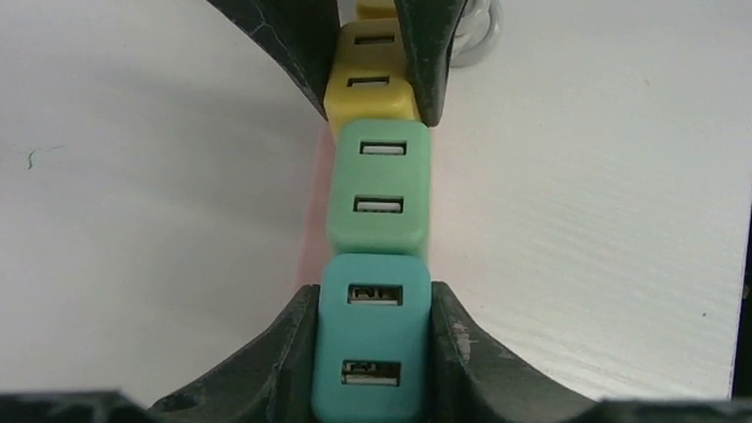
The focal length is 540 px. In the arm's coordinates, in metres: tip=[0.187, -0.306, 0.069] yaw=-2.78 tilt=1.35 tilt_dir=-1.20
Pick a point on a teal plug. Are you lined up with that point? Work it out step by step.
Teal plug: pixel (375, 293)
Spot straight below the gripper: (374, 293)
Error right in the image ~ 0.002 m
Error up in the image ~ -0.009 m
Image right, in the arm's axes = (cos(yaw), sin(yaw)) = (cos(-2.78), sin(-2.78)) = (-0.935, -0.354)
Image up, in the arm's axes = (-sin(yaw), cos(yaw)) = (0.354, -0.935)
Move = error right * image right + error up * image up = 0.002 * (-0.935, -0.354) + (-0.009) * (0.354, -0.935) = (-0.005, 0.008) m
Target = tip + move = (0.187, -0.306) + (-0.005, 0.008) = (0.182, -0.298) m
Length of the move = sqrt((-0.005)**2 + 0.008**2) = 0.009 m
Lined up (within 0.02 m)? 0.009 < 0.02, so yes
